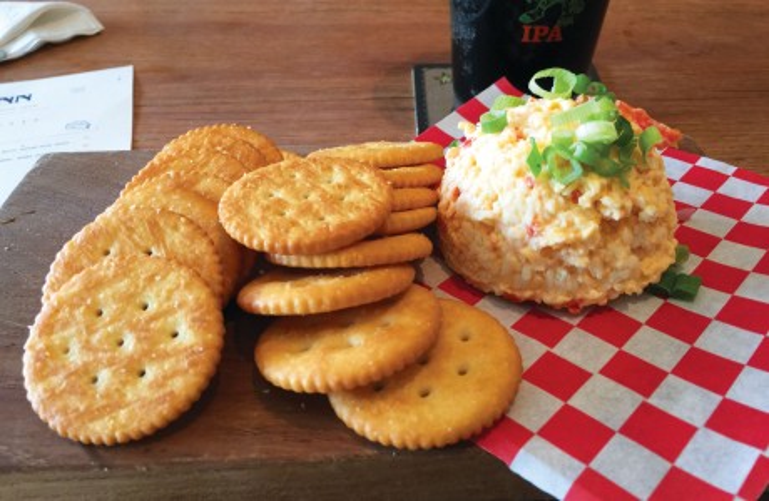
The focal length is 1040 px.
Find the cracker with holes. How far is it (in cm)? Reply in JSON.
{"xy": [122, 349], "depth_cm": 25.1}
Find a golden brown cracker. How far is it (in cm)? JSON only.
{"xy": [440, 386], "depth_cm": 24.9}
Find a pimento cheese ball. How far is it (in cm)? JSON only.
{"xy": [552, 217], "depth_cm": 26.8}
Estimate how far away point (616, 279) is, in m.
0.275
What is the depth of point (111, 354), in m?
0.250
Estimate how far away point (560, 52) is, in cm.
33.7
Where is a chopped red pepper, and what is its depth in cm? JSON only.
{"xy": [647, 122], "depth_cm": 29.6}
